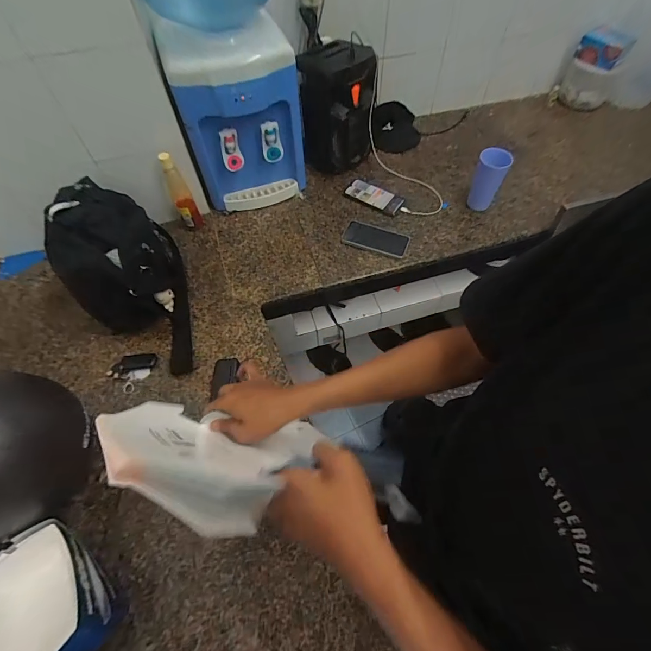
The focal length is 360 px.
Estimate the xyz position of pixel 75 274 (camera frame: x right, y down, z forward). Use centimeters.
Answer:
(-45.9, -9.4, 68.1)

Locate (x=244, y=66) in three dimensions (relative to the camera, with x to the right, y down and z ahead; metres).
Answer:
(-0.156, -0.505, 0.713)

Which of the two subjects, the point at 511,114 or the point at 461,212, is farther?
the point at 511,114

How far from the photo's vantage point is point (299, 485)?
0.31 meters

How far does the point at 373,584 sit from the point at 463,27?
1.34 metres

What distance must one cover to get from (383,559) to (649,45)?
1.62 meters

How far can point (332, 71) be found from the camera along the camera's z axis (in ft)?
2.81

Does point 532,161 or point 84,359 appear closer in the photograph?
point 84,359

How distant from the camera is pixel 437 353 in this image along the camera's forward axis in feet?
1.50

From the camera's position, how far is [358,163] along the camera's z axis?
1063 mm

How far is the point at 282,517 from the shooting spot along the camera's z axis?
0.30m

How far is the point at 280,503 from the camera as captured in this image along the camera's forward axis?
304mm

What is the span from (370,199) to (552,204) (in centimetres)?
50.7

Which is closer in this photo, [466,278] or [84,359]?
[84,359]

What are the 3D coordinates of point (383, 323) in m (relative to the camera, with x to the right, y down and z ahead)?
(0.183, -0.006, 1.121)

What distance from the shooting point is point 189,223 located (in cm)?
94.9

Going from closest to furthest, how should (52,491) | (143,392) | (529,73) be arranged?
(52,491)
(143,392)
(529,73)

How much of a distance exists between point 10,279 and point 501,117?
1.49m

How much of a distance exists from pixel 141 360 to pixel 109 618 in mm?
430

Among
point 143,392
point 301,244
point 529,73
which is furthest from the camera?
point 529,73

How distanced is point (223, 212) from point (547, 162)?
3.195 feet

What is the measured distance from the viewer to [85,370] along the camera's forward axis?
2.531 ft

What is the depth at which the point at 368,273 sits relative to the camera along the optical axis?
0.88 m
